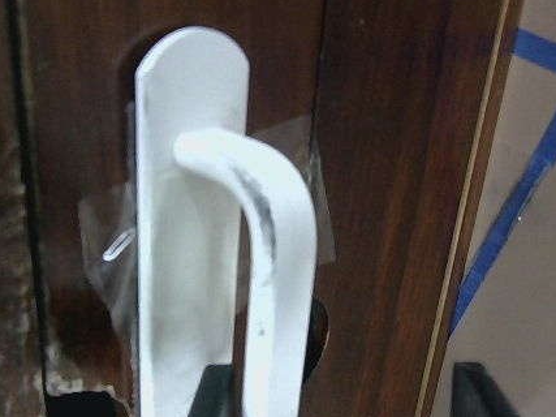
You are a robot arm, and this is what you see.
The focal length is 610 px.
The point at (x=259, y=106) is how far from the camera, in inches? Around 6.0 in.
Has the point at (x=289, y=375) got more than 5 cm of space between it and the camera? yes
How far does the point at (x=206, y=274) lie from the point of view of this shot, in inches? The camera is 5.7 in from the point at (x=206, y=274).
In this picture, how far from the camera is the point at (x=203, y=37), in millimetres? I'd estimate 127 mm.
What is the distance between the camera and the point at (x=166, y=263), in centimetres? Maybe 13.6 cm.
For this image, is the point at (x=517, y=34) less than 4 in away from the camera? no
